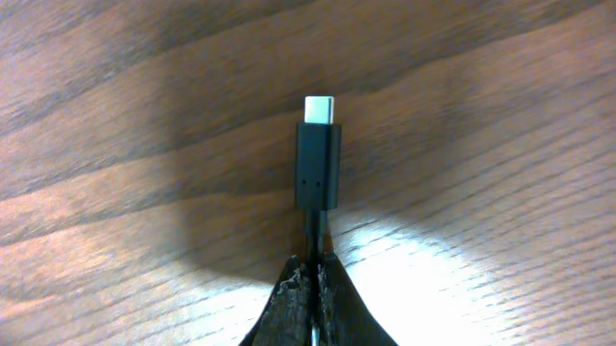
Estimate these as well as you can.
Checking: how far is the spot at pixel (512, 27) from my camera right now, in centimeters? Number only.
7.9

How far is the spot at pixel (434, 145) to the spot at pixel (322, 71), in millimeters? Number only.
37

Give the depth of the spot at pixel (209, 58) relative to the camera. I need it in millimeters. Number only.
83

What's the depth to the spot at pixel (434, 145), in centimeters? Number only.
8.7

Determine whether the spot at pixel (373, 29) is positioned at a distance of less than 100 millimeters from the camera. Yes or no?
Yes

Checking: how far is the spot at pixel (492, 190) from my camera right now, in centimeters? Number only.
9.0

